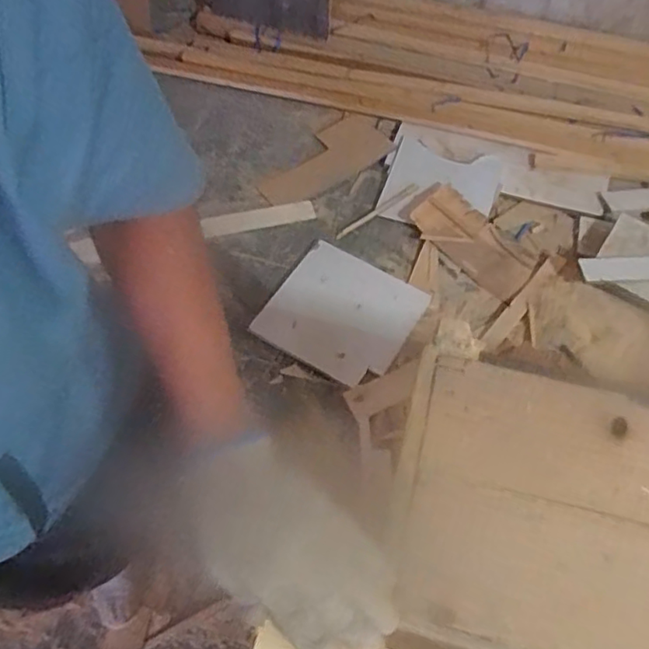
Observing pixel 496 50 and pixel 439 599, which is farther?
pixel 496 50

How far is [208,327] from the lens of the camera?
45.5cm

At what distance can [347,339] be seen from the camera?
1536 mm

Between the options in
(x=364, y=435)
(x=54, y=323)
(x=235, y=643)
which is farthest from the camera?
(x=364, y=435)

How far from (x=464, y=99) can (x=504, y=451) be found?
176.4 centimetres

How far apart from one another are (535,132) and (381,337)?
3.070 feet

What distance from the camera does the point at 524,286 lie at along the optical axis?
5.201 ft

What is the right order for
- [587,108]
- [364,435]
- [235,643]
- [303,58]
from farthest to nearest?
[303,58] > [587,108] > [364,435] > [235,643]

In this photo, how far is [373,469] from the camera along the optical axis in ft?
4.399

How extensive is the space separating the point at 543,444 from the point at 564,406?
4.4cm

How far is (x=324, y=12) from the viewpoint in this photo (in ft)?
7.146

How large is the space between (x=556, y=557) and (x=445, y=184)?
144.1cm

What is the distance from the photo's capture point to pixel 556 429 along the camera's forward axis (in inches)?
20.55

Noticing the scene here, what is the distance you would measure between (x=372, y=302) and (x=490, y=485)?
1.106m

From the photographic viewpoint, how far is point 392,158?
1886mm

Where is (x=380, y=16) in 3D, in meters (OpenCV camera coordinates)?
(0.212, -1.165, 2.192)

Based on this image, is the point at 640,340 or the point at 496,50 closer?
the point at 640,340

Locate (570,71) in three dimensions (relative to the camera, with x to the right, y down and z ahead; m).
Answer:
(0.861, -0.888, 2.016)

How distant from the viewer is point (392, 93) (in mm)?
2019

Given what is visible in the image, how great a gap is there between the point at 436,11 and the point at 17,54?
89.21 inches

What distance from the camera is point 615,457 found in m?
0.509

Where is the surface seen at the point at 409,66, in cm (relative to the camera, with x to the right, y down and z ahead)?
(30.6, -93.4, 209.5)

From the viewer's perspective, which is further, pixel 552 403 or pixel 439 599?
pixel 552 403
